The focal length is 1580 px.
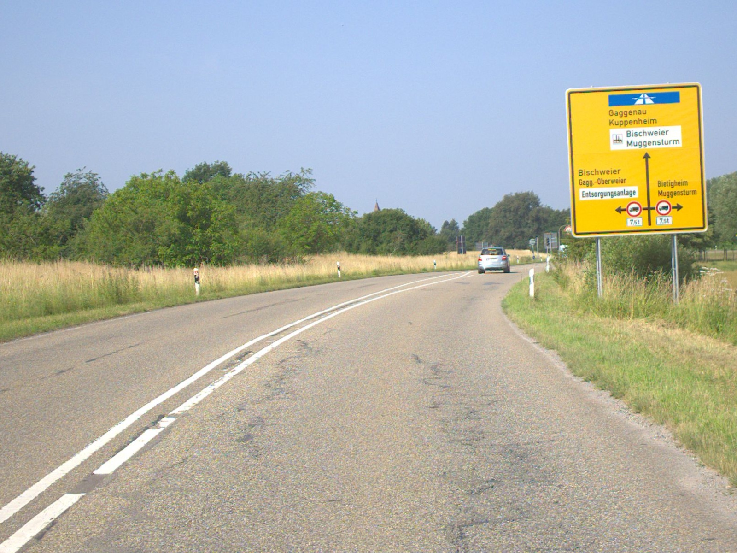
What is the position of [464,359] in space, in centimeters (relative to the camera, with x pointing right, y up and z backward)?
(127, -110, -2093)

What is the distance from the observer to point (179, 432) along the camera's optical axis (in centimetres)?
1282

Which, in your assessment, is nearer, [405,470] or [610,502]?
[610,502]

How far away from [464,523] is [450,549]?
735mm

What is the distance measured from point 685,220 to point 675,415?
78.8 ft

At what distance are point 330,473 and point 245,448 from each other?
1513 millimetres

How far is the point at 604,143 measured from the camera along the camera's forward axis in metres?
36.4

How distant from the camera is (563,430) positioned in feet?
41.7

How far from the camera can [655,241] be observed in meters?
39.6

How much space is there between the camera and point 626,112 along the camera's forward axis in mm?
36360

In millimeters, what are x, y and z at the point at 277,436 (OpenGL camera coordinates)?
(-718, -1257, -12496)

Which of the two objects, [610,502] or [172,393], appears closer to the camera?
[610,502]

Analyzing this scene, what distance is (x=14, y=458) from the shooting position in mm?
11289

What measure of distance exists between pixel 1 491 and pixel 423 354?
1239 centimetres

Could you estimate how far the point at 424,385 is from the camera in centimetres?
1691

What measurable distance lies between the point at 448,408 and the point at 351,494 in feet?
16.6

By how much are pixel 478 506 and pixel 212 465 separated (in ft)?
7.57

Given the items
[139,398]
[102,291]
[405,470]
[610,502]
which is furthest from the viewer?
[102,291]

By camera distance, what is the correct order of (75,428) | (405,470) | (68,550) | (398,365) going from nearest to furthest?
(68,550) < (405,470) < (75,428) < (398,365)

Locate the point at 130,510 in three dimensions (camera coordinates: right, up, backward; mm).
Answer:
(-1365, -1331, -9051)

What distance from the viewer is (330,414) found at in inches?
557

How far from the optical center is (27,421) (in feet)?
45.0

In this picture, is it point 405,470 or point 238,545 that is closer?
point 238,545
